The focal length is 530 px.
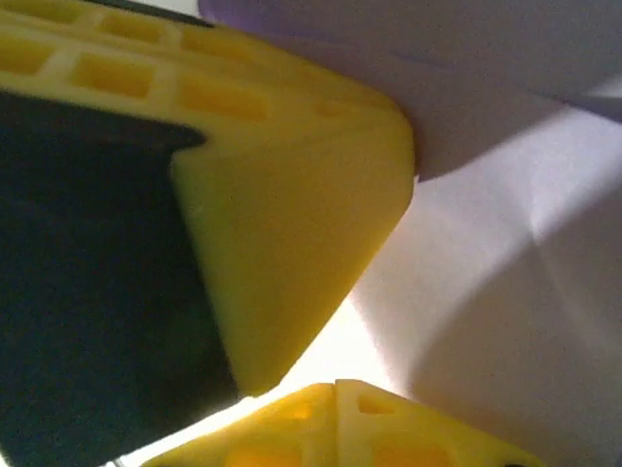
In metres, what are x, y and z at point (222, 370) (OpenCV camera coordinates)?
(-0.010, 0.016, 0.062)

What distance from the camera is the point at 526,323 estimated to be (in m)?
0.07

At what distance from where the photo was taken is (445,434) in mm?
71

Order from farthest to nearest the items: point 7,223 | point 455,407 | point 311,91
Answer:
1. point 455,407
2. point 311,91
3. point 7,223

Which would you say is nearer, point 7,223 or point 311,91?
point 7,223

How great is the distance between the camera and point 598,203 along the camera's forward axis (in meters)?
0.06

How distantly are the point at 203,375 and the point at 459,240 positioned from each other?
42 millimetres

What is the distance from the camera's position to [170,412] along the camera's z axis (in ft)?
0.21

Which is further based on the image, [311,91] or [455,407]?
[455,407]

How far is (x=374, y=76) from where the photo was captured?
0.08m

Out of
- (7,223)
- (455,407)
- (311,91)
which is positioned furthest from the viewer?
(455,407)

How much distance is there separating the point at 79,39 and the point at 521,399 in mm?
79

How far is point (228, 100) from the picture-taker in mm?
64

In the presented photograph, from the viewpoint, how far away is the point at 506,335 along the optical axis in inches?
3.09

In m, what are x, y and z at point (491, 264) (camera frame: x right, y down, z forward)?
(0.026, 0.005, 0.076)

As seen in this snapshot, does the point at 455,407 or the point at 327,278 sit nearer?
the point at 327,278

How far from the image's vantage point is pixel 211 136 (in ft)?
0.16

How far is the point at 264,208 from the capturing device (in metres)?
0.05

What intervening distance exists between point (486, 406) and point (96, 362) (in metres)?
0.06

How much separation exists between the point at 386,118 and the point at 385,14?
0.02 m

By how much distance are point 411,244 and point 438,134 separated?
19mm

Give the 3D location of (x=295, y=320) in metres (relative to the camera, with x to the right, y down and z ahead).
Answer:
(-0.002, 0.010, 0.062)
